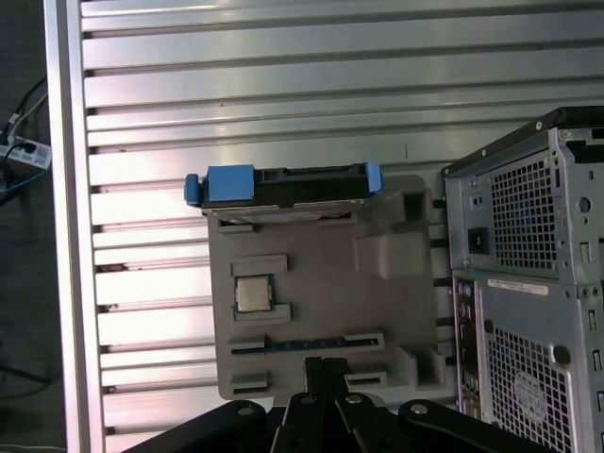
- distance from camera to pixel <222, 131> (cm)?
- about 38.0 centimeters
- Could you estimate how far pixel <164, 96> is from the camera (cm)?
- about 38.0 centimeters
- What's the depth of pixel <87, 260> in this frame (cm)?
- about 37.0 centimeters
